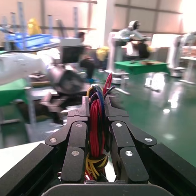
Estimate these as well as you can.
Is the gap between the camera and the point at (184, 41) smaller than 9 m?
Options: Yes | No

Yes

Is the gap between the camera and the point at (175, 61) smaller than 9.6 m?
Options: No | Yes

Yes

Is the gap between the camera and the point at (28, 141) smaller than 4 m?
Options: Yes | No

Yes

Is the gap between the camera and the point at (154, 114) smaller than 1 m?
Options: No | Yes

No

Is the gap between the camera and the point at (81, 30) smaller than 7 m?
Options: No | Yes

Yes

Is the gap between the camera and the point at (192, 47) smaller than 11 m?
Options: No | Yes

Yes

